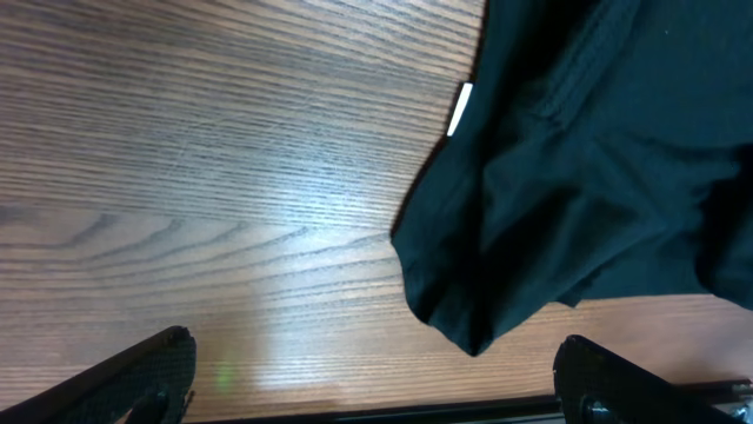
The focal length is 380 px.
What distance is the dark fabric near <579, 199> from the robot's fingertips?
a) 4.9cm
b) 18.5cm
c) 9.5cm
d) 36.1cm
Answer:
b
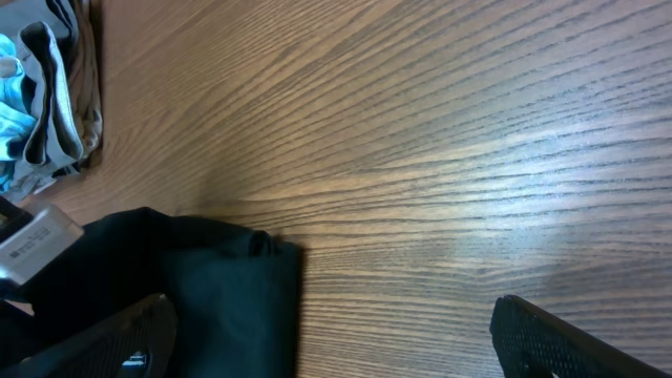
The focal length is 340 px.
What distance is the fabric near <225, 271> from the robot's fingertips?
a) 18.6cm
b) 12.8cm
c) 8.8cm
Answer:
a
